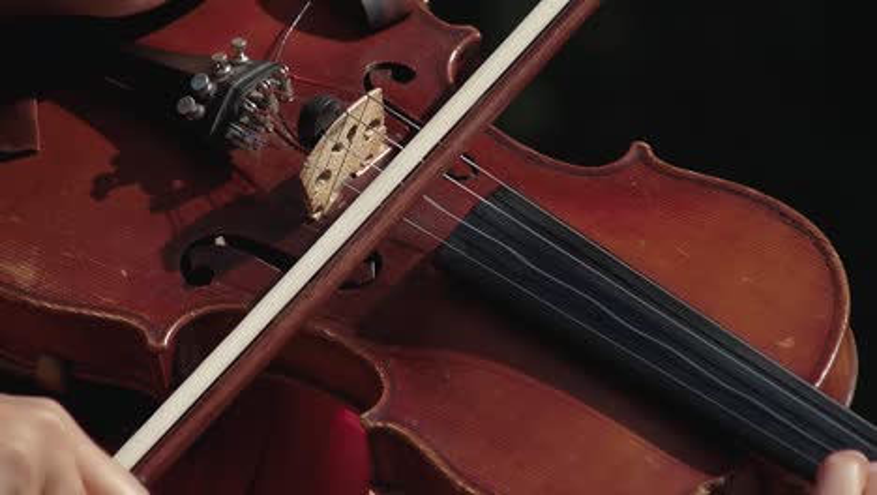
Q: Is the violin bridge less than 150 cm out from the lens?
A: yes
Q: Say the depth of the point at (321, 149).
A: The point at (321, 149) has a depth from the camera of 62.9 cm.
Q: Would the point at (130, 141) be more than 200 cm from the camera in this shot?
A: no
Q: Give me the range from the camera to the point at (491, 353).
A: From the viewpoint of this photo, the point at (491, 353) is 61.8 cm away.
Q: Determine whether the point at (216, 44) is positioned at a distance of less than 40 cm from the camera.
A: no
